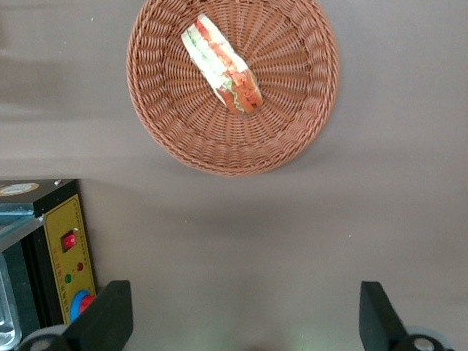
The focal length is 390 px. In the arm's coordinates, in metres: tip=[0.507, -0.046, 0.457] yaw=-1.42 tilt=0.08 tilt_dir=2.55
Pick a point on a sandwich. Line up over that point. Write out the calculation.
Sandwich: at (221, 64)
Spot straight below the gripper: (282, 134)
Offset right in the image ~ -0.072 m
Offset up in the image ~ 0.101 m
Image right, in the arm's axes = (cos(yaw), sin(yaw)) = (cos(-1.42), sin(-1.42)) = (0.150, -0.989)
Image up, in the arm's axes = (-sin(yaw), cos(yaw)) = (0.989, 0.150)
Move = offset right * image right + offset up * image up = -0.072 * (0.150, -0.989) + 0.101 * (0.989, 0.150) = (0.089, 0.086) m
Target = tip + move = (0.507, -0.046) + (0.089, 0.086) = (0.596, 0.040) m
Distance to move = sqrt(0.089**2 + 0.086**2) = 0.124 m
Lined up already (within 0.02 m)? 0.124 >= 0.02, so no
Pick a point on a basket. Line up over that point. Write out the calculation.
Basket: at (285, 118)
Spot straight below the gripper: (282, 134)
Offset right in the image ~ 0.003 m
Offset up in the image ~ 0.023 m
Image right, in the arm's axes = (cos(yaw), sin(yaw)) = (cos(-1.42), sin(-1.42)) = (0.150, -0.989)
Image up, in the arm's axes = (-sin(yaw), cos(yaw)) = (0.989, 0.150)
Move = offset right * image right + offset up * image up = 0.003 * (0.150, -0.989) + 0.023 * (0.989, 0.150) = (0.023, 0.000) m
Target = tip + move = (0.507, -0.046) + (0.023, 0.000) = (0.530, -0.046) m
Distance to move = sqrt(0.023**2 + 0.000**2) = 0.023 m
Lined up already (within 0.02 m)? 0.023 >= 0.02, so no
